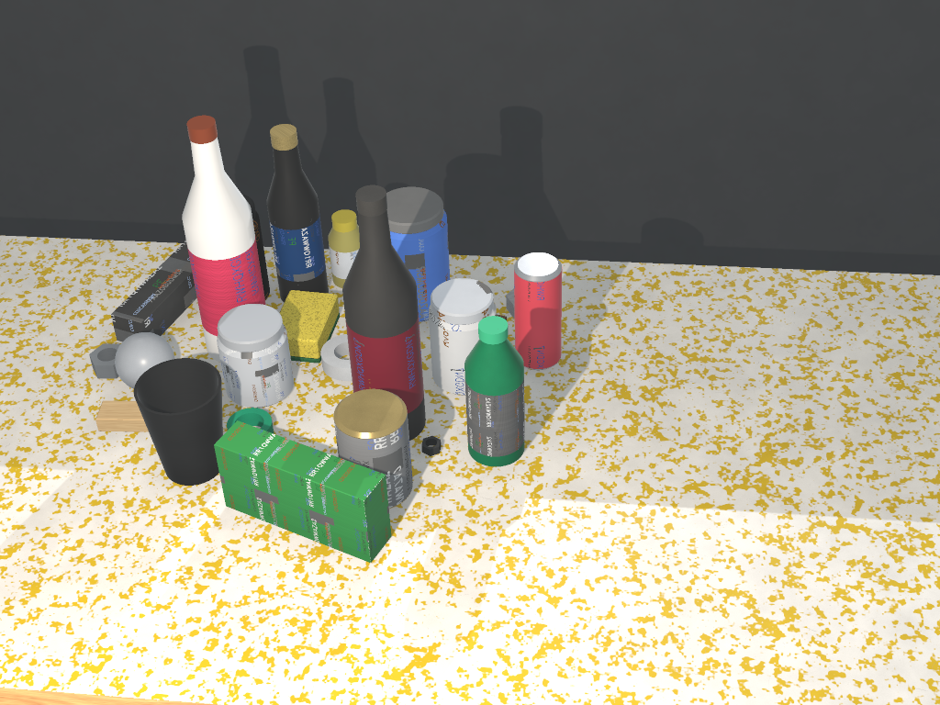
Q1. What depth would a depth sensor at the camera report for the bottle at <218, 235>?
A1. I'd say 159 centimetres.

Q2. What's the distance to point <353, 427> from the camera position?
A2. Estimated at 145 centimetres.

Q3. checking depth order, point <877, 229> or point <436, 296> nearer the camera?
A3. Point <436, 296> sits closer.

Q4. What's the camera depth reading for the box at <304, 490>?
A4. Roughly 144 centimetres.

